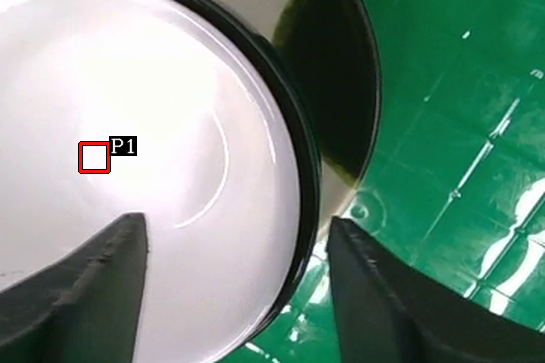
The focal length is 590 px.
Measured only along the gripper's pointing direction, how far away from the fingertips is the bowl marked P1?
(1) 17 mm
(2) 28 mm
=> (2) 28 mm
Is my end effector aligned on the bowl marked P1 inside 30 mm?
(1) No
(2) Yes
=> (1) No
